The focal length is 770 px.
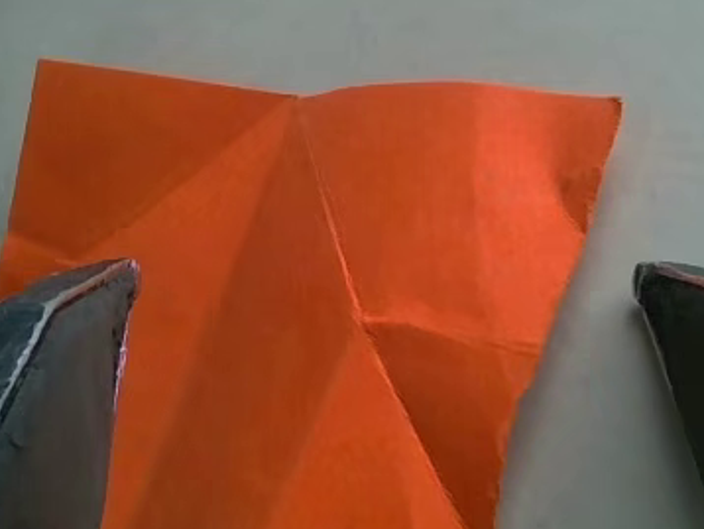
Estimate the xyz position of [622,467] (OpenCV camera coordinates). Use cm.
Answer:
(3.5, 2.6, 10.3)

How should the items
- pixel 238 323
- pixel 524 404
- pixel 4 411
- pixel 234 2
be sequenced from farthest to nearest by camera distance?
1. pixel 234 2
2. pixel 238 323
3. pixel 524 404
4. pixel 4 411

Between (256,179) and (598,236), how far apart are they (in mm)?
66

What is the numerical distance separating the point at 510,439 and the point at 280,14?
0.11 meters

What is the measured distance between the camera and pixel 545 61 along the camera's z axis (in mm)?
128

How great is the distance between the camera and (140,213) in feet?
0.53

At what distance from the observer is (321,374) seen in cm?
12.0

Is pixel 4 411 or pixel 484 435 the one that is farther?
pixel 484 435

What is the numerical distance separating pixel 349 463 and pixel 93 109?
100mm

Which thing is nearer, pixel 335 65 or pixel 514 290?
pixel 514 290

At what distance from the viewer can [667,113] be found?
116mm

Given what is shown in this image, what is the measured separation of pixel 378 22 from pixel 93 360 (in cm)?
9.7

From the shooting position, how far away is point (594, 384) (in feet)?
0.35

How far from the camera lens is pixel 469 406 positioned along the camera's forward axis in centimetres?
11.1

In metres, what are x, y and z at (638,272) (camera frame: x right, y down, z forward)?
(0.040, 0.001, 0.108)

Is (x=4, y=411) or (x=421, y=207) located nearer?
(x=4, y=411)

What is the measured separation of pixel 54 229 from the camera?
169mm

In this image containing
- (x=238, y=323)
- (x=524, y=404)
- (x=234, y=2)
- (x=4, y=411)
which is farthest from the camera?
(x=234, y=2)

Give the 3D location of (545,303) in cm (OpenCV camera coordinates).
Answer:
(2.8, 0.5, 11.2)

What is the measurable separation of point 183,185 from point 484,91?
0.07 metres

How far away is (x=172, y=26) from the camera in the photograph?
0.20 meters

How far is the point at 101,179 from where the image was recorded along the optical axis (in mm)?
165
